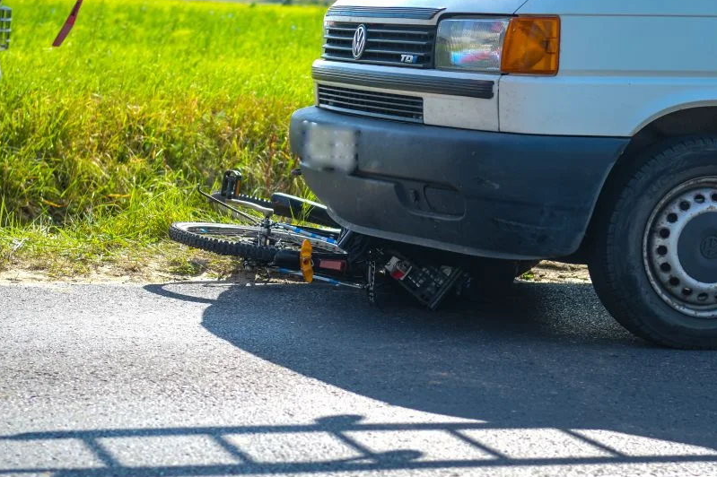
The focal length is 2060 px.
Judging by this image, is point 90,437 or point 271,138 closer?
point 90,437

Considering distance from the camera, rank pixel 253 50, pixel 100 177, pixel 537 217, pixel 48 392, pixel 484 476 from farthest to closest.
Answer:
pixel 253 50 > pixel 100 177 > pixel 537 217 > pixel 48 392 > pixel 484 476

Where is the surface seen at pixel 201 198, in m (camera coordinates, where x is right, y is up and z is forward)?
(-0.98, 0.25, 12.78)

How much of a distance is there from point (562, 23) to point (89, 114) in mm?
6355

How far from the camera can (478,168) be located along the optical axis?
313 inches

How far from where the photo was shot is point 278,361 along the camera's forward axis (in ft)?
25.2

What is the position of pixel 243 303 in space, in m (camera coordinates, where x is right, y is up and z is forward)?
(-0.53, -0.30, 9.42)

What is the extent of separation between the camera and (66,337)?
8117 millimetres

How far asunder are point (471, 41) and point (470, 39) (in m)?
0.01

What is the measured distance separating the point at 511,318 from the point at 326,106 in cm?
130

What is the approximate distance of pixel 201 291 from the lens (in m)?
9.85

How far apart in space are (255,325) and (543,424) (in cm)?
236

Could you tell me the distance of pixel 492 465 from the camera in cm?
585

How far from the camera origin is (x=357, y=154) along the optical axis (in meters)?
8.71

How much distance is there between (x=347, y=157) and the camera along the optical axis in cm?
883

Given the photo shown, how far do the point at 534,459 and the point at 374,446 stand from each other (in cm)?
48

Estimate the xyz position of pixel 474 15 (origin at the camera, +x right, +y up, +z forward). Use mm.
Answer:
(457, 880, 8101)

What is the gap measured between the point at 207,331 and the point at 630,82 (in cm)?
200

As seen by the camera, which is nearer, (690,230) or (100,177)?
(690,230)

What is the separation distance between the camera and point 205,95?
1575cm

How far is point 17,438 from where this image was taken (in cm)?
599

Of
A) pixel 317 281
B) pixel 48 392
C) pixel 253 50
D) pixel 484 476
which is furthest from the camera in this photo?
pixel 253 50

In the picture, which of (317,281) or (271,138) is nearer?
(317,281)
